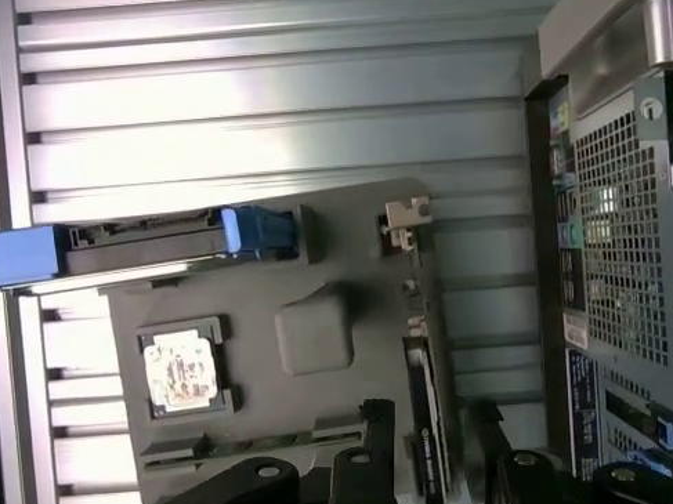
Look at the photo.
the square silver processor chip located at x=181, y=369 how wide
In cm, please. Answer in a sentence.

A gripper closing on the square silver processor chip located at x=181, y=369 needs an opening of about 4.3 cm.

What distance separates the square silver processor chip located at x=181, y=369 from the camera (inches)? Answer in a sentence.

The square silver processor chip located at x=181, y=369 is at a depth of 13.5 in.

